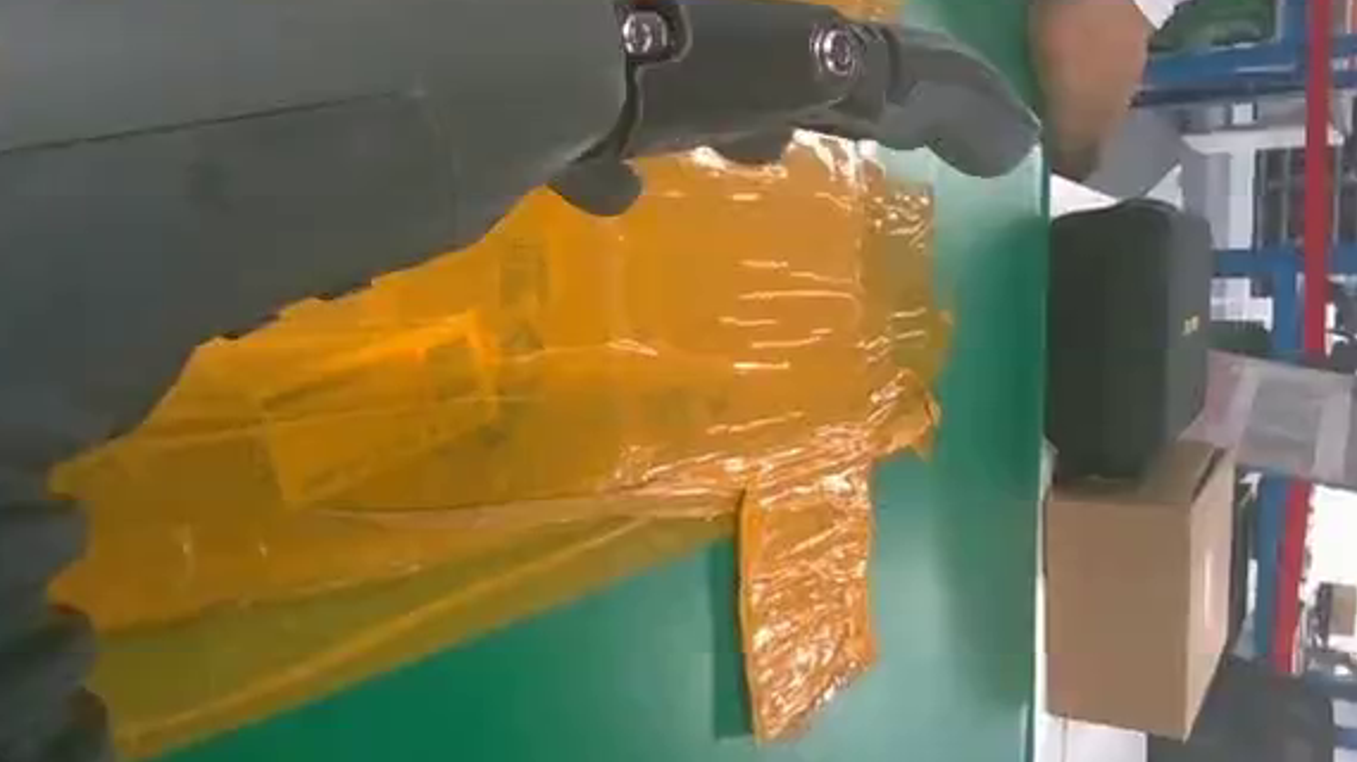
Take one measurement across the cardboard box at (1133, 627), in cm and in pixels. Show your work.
Actual size: about 20.9 cm
Endpoints: (1129, 727), (1141, 482)
Size in pixels = sqrt((1141 - 1129)^2 + (727 - 482)^2) = 245 px
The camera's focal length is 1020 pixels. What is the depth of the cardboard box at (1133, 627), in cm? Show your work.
Depth = focal length * actual size / size in pixels = 1020 * 20.9 / 245 = 87.0 cm
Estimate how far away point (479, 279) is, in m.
0.307
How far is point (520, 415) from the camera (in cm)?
32.3
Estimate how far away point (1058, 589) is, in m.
0.861
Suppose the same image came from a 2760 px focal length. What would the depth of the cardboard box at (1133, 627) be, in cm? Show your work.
Depth = focal length * actual size / size in pixels = 2760 * 20.9 / 245 = 235.4 cm
